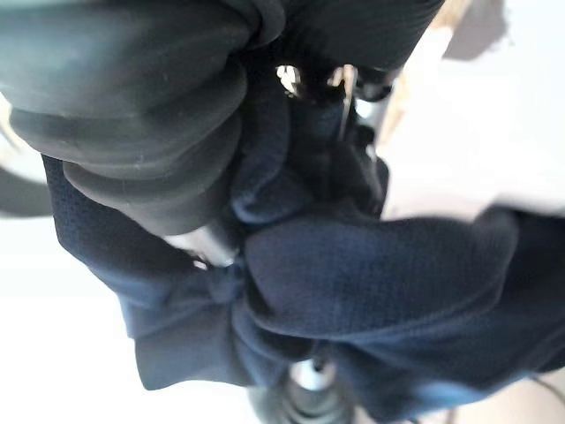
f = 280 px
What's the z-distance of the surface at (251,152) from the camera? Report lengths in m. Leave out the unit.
0.065
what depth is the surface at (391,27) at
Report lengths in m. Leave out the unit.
0.066
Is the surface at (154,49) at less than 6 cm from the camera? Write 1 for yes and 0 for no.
1
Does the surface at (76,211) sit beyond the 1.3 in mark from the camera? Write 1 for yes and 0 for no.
1
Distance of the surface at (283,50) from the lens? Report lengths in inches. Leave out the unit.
2.8
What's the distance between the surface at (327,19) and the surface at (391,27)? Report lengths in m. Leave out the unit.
0.016
